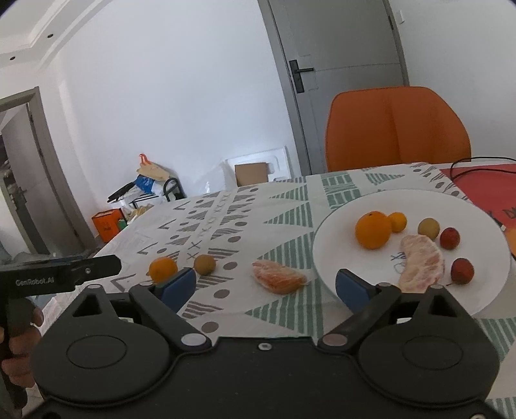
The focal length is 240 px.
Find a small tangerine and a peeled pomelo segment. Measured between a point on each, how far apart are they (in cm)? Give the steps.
Small tangerine: at (397, 222), depth ≈ 24.8 cm
Peeled pomelo segment: at (278, 280), depth ≈ 23.2 cm
Gap across the image ≈ 15.0 cm
Depth gap = 24.8 - 23.2 = 1.6 cm
Total distance = sqrt(gap across the image^2 + depth gap^2) = sqrt(15.0^2 + 1.6^2) = 15.1 cm
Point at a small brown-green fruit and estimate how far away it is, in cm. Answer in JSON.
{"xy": [204, 264], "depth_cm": 28.5}
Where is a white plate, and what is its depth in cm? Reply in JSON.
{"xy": [338, 257], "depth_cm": 22.9}
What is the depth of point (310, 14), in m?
1.164
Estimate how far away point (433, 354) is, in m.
0.042
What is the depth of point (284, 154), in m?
1.666
